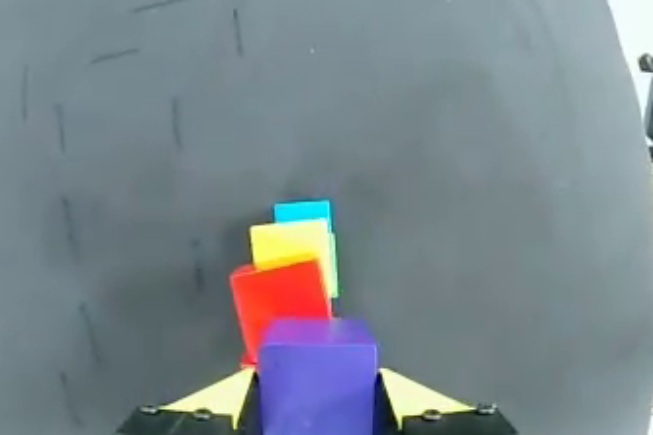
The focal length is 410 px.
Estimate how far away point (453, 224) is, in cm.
25.8
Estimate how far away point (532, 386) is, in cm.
26.0
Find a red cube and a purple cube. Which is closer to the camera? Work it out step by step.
Red cube: pixel (281, 304), depth ≈ 13.0 cm
Purple cube: pixel (316, 383), depth ≈ 9.2 cm
Comparison: 9.2 < 13.0
Answer: purple cube
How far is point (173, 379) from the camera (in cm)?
23.9
